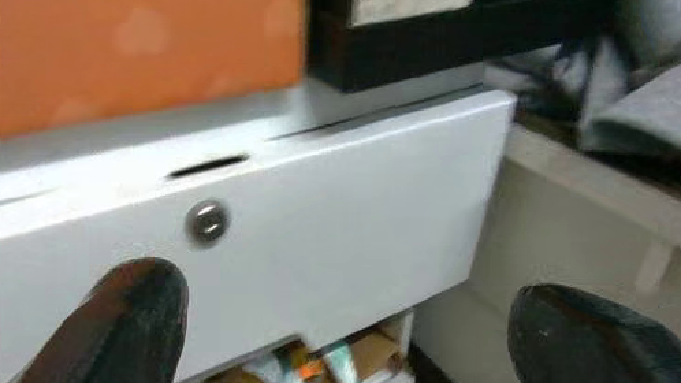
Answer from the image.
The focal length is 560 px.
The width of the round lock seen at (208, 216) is 2.0 cm.
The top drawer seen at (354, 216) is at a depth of 32.0 cm.
